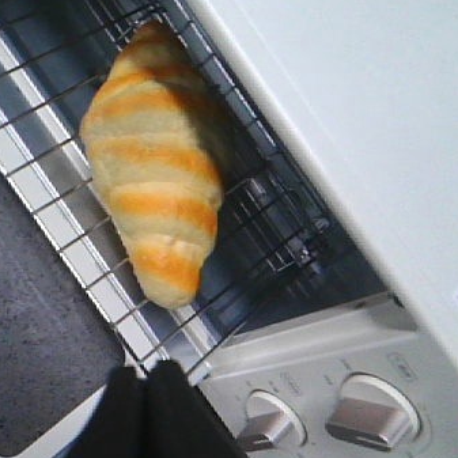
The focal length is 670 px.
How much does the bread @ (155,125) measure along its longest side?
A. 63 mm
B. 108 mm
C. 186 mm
B.
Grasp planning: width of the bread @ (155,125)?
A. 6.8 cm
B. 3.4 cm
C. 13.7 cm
A.
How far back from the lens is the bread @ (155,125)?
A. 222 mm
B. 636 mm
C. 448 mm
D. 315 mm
D.
